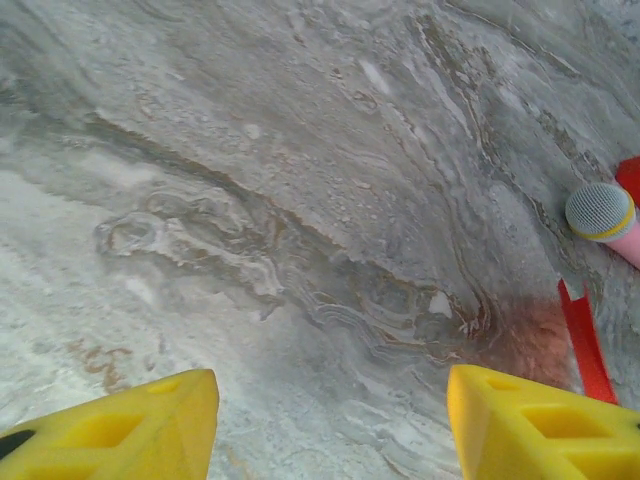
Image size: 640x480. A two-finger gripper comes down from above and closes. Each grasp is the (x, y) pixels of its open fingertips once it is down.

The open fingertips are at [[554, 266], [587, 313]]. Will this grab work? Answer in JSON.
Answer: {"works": false, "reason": "slips"}

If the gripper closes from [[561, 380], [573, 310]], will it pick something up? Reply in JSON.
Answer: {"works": false, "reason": "too_narrow"}

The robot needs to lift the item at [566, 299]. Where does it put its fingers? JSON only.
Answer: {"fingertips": [[562, 399], [572, 291]]}

